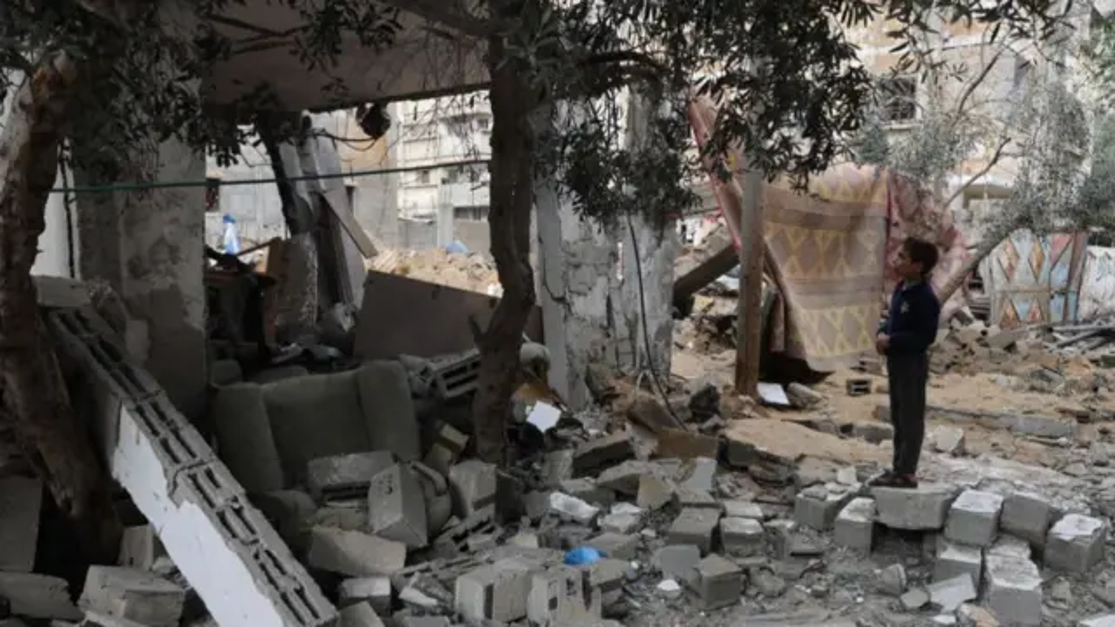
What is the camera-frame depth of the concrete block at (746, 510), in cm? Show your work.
Edge pixels: (723, 506), (763, 512)
Real size across the view: about 22.2 cm
Size in the image = sqrt((763 - 723)^2 + (512 - 506)^2) = 40 px
Focal length: about 860 px
Depth = focal length * real size / size in the image = 860 * 22.2 / 40 = 477.3 cm
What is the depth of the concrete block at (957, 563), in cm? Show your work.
Edge pixels: (934, 560), (982, 560)
Real size across the view: about 22.6 cm
Size in the image = 982 - 934 = 48 px
Depth = focal length * real size / size in the image = 860 * 22.6 / 48 = 404.9 cm
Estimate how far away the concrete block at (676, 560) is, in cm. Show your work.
Edge pixels: (651, 559), (700, 559)
Real size across the view: about 23.8 cm
Size in the image = 700 - 651 = 49 px
Depth = focal length * real size / size in the image = 860 * 23.8 / 49 = 417.7 cm
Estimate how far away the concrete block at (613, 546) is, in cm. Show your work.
Edge pixels: (587, 542), (638, 547)
Real size across the view: about 25.9 cm
Size in the image = sqrt((638 - 587)^2 + (547 - 542)^2) = 51 px
Depth = focal length * real size / size in the image = 860 * 25.9 / 51 = 436.7 cm
